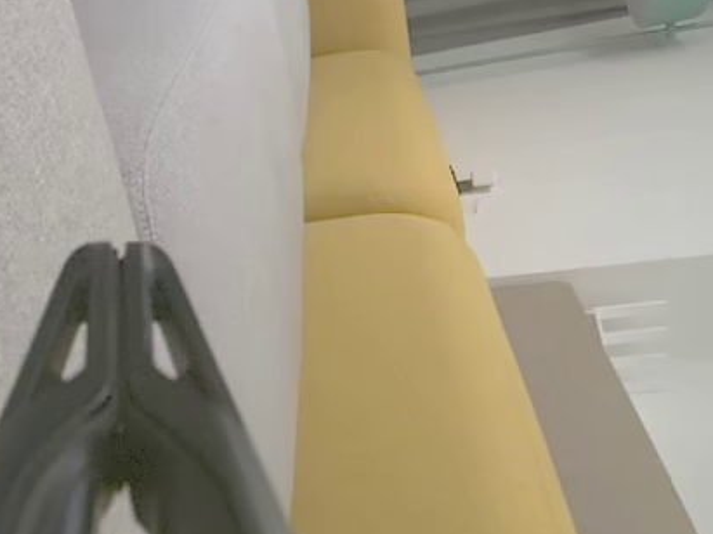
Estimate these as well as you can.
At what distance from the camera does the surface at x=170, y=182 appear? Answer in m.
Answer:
0.64
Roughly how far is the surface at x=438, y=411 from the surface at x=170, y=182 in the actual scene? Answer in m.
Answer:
0.70
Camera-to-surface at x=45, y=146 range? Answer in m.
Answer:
0.29
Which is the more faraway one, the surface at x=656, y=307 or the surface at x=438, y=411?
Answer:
surface at x=656, y=307
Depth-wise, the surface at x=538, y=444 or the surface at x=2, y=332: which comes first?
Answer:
surface at x=2, y=332
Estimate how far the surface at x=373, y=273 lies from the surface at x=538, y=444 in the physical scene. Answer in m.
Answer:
0.45
